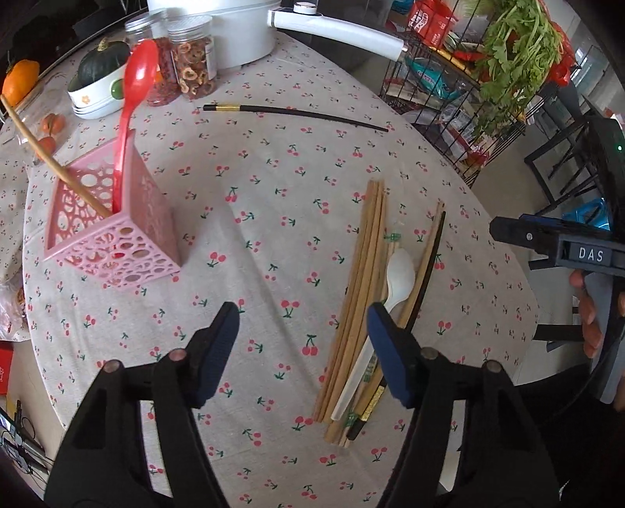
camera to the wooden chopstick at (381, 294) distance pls Around 19.9 cm
